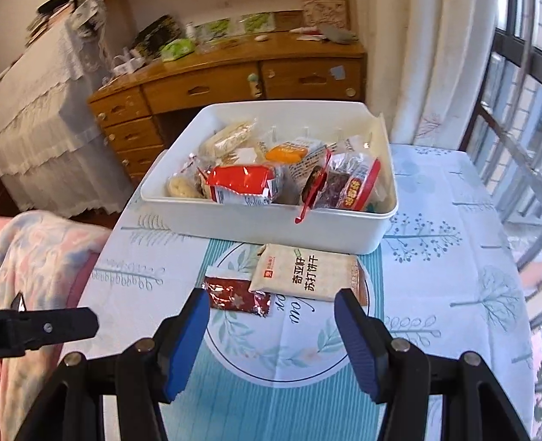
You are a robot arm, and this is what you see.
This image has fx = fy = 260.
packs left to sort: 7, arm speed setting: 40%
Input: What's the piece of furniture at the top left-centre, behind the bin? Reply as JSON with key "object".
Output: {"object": "wooden desk with drawers"}
Input: In this picture, how far from the camera is the white bin @ (271, 224), in cm? A rough figure will do.
Output: 29 centimetres
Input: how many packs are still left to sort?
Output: There are 7 packs left to sort.
Input: Find the depth of the beige cracker pack @ (305, 277). Use cm. A rough figure will do.
Output: 28 centimetres
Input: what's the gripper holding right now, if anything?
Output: nothing
Input: Am I right that the small dark red foil packet @ (235, 294) is closer to the camera than the wooden desk @ (227, 79), or not?
Output: Yes
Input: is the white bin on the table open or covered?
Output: open
